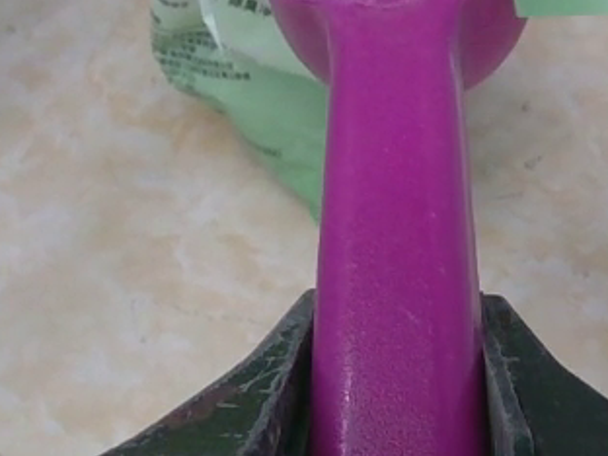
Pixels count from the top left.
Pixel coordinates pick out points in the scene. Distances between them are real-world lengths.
Question: How far is the spot at pixel (x=579, y=273) from the spot at pixel (x=556, y=230)?
Answer: About 1.0 inches, straight-line.

Question: Need depth of the spot at pixel (x=579, y=273) from the camera.
Answer: The camera is 14.6 inches from the spot at pixel (x=579, y=273).

Question: Looking at this photo, what's the depth of the spot at pixel (x=6, y=110)?
Answer: It's roughly 19.0 inches from the lens.

Question: the spot at pixel (x=556, y=230) vs the spot at pixel (x=291, y=380), which is further away
Answer: The spot at pixel (x=556, y=230) is the more distant one.

Question: From the spot at pixel (x=6, y=110), how far is the spot at pixel (x=291, y=380)?
Answer: Around 16.3 inches, point to point.

Question: Where along the depth axis is the spot at pixel (x=532, y=256), counting from the camera?
Answer: It's about 14.9 inches away.

Question: Is the spot at pixel (x=299, y=141) further back in the scene than the spot at pixel (x=342, y=353)? (yes/no)
Answer: yes

Question: Roughly how far is the spot at pixel (x=532, y=256) from the spot at pixel (x=342, y=353) in the actual scene?
Answer: It comes to 11.3 inches.

